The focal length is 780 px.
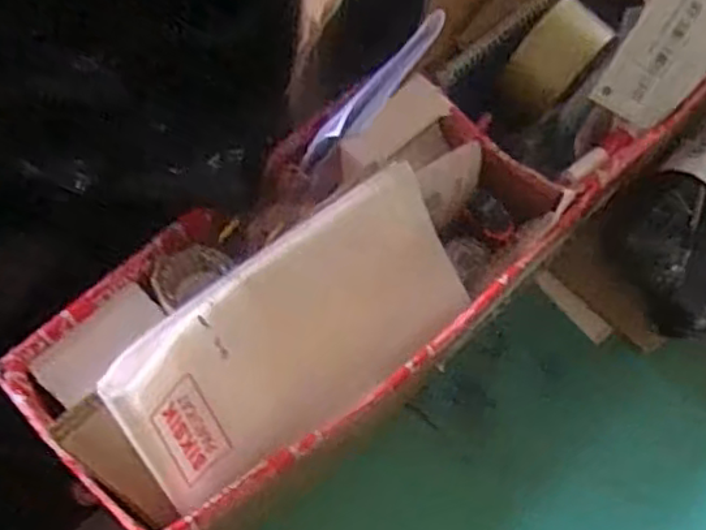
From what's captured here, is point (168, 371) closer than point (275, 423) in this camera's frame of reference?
Yes

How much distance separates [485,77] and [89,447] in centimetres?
38.6

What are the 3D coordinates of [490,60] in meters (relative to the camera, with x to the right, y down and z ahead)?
(0.105, -0.153, 0.605)

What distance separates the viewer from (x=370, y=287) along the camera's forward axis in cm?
51.6

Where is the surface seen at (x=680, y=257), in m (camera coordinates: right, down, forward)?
(0.247, -0.006, 0.572)

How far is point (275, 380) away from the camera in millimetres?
498

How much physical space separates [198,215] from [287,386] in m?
0.132

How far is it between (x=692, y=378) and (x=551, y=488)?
0.516 feet

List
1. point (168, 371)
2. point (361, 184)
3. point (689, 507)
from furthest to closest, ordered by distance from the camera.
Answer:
point (689, 507), point (361, 184), point (168, 371)

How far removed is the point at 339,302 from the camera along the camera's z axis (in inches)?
20.03

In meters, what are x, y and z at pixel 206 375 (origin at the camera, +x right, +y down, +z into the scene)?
(-0.085, 0.066, 0.464)

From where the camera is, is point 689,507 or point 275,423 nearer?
point 275,423

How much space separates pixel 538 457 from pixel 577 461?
0.107 feet

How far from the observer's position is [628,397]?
2.072ft

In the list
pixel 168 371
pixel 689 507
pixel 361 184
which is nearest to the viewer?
pixel 168 371

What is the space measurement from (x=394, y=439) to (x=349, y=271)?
17.3 cm

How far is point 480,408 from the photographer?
0.633 meters

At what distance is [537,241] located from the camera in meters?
0.547

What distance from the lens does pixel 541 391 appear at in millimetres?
639

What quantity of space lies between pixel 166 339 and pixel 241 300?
0.172 ft

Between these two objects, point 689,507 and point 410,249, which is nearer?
point 410,249

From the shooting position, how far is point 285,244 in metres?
0.478

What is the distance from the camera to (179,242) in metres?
0.535
